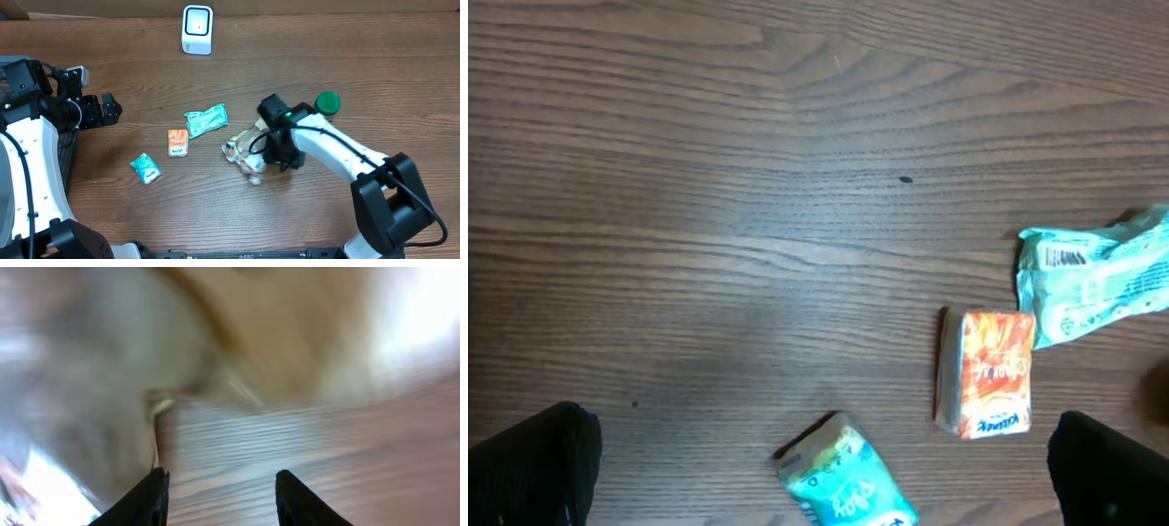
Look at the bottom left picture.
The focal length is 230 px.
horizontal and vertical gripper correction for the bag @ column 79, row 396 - left: 7.6 centimeters; up: 2.2 centimeters
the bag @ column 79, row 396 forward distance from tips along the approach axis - 3.4 centimeters
